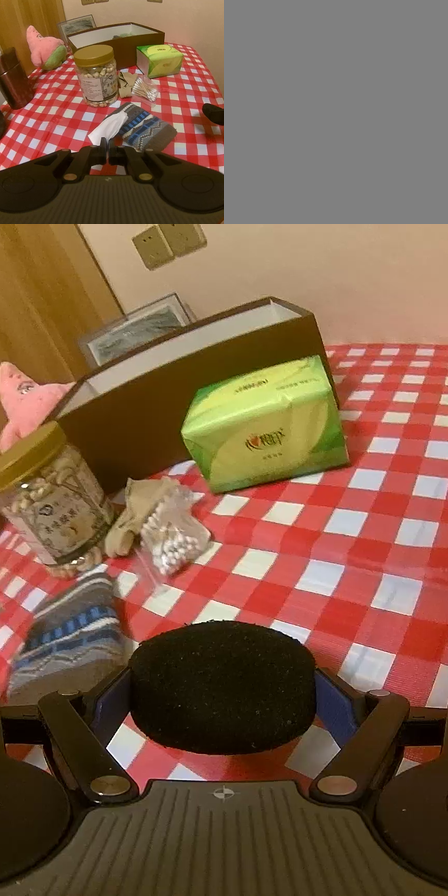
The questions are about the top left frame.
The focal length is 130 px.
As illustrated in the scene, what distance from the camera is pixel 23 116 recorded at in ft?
1.074

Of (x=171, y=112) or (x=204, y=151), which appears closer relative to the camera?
(x=204, y=151)

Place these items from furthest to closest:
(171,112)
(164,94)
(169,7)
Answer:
1. (169,7)
2. (164,94)
3. (171,112)

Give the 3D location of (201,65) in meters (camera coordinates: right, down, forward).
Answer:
(0.398, -0.203, 0.440)

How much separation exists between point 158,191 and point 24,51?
0.656m

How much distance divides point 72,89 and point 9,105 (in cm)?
24.5

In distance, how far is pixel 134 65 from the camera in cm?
45.3

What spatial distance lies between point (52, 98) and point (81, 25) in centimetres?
49.2

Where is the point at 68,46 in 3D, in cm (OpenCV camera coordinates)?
(-22.8, -34.6, 59.3)

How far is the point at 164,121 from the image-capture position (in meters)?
0.252

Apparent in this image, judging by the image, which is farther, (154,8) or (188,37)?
(188,37)

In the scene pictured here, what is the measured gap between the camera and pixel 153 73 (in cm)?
37.4

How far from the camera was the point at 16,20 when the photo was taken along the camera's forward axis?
1.073ft

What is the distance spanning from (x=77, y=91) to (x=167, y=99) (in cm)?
26.4

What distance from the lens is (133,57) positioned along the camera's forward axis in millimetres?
427

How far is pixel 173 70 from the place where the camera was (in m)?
0.380

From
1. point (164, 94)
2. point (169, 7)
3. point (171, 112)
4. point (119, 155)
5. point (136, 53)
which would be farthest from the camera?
point (169, 7)

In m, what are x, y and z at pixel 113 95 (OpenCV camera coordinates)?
(0.005, -0.043, 0.326)

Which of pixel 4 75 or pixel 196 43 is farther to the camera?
pixel 196 43

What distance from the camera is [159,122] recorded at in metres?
0.252

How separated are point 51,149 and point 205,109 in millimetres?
330

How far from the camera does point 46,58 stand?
44.0cm

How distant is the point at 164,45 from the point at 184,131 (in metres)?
0.307
